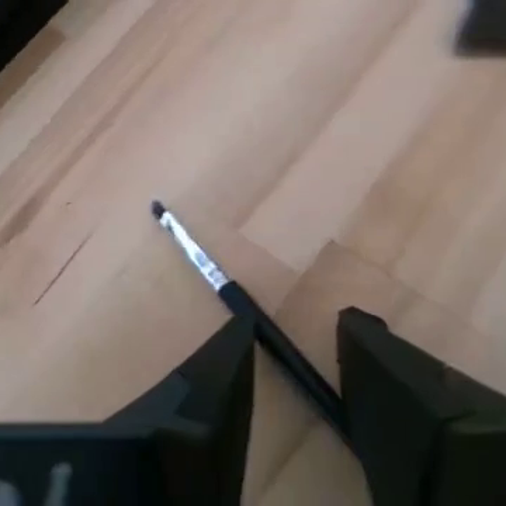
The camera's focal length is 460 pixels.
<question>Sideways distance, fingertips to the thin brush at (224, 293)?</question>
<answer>Looks like 1.6 cm left.</answer>
